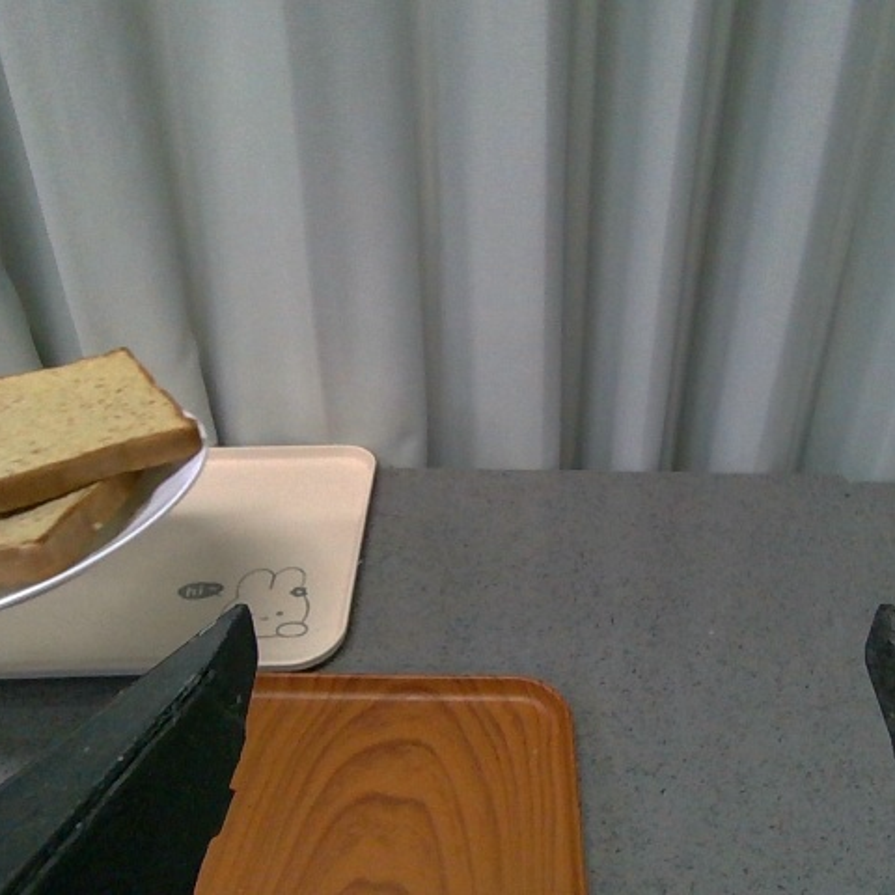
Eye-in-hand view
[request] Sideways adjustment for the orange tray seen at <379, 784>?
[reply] left by 2.6 in
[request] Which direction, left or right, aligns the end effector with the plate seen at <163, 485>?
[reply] left
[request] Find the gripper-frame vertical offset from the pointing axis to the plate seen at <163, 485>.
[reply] down by 5.4 in
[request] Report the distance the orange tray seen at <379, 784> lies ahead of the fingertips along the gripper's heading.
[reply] 7.1 in
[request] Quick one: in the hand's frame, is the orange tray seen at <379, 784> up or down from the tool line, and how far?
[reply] down by 11.1 in
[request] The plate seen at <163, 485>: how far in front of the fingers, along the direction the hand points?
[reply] 9.8 in
